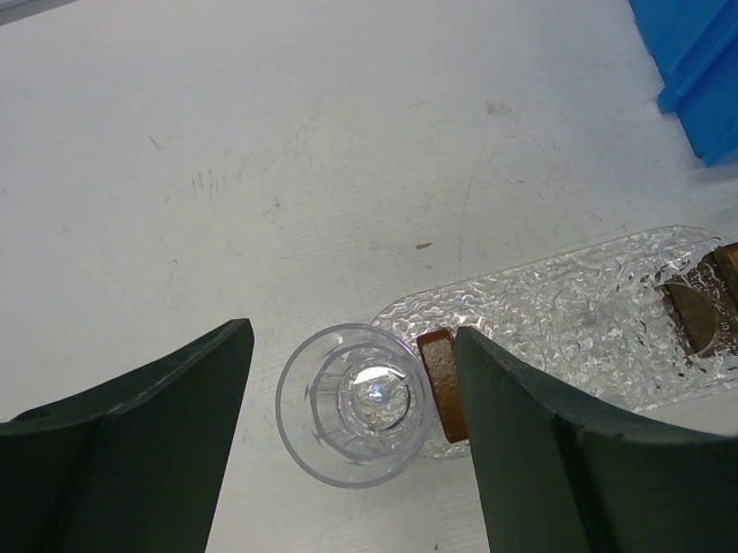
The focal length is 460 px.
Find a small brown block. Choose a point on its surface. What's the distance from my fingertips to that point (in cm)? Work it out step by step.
Where the fingertips would meet: at (351, 334), depth ~ 14.9 cm
Small brown block: at (434, 345), depth ~ 24.7 cm
Forward = object depth - fingertip depth = 24.7 - 14.9 = 9.8 cm
Right of the fingertips ~ 4.2 cm
Down from the fingertips ~ 1.7 cm
Straight-line distance = sqrt(forward**2 + right**2 + down**2) = sqrt(9.8**2 + 4.2**2 + 1.7**2) = 10.8 cm
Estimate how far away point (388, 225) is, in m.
0.353
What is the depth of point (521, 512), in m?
0.084
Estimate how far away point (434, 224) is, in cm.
34.8
